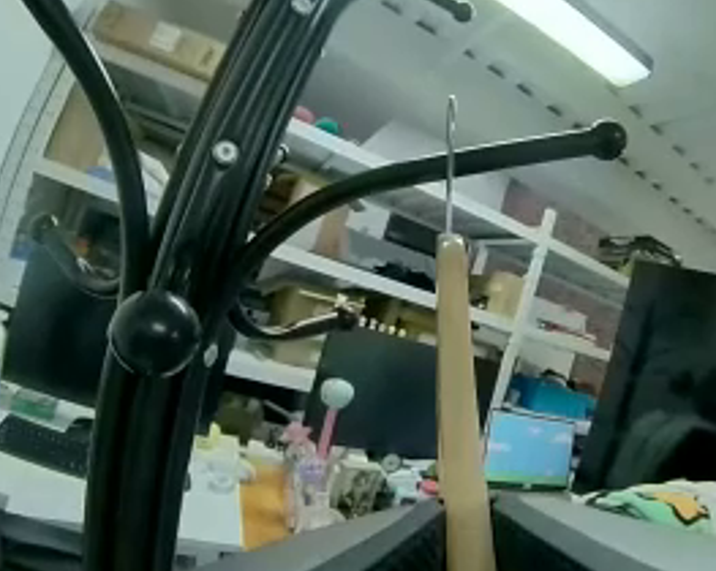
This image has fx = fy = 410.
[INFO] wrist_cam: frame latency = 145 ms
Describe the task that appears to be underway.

A hanger with a metal hook is being hung on, or taken off, an arm of a black rack.

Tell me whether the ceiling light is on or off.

The ceiling light is on.

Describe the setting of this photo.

It is a cluttered indoor workspace with desks, screens and white shelves full of boxes and other items.

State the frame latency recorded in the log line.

The recorded frame latency is 145 ms.

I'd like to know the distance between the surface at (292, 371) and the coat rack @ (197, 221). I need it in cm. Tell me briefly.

Roughly 139.8 cm in a straight line.

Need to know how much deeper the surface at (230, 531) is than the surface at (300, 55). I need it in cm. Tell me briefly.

Something like 69.5 cm.

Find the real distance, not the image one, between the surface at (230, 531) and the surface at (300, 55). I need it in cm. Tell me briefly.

About 103.2 cm apart.

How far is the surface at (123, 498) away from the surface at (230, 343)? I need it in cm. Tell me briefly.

About 102.9 cm.

